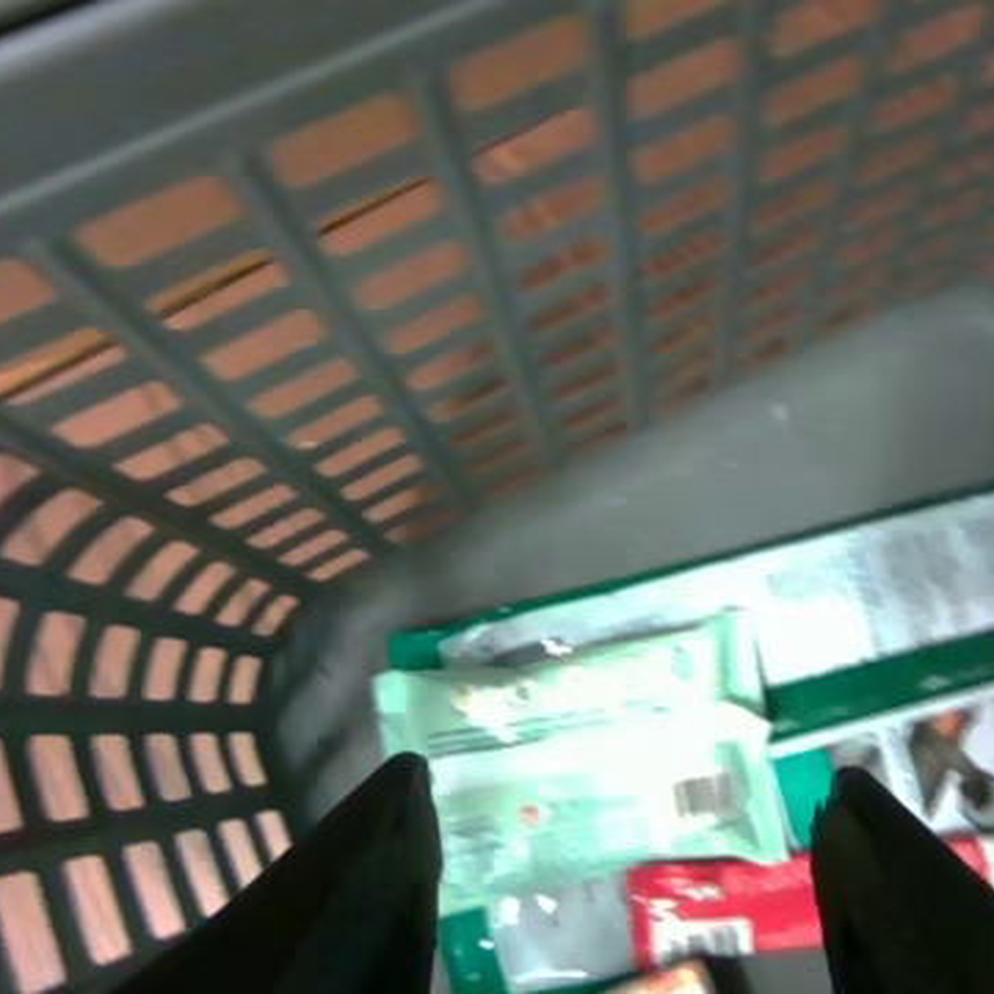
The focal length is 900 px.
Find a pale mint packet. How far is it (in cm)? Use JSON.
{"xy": [592, 746], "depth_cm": 30.0}
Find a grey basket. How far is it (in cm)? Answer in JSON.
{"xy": [230, 274], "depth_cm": 17.9}
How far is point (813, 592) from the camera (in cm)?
33.9
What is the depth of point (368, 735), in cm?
33.4
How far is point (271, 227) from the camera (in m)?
0.174
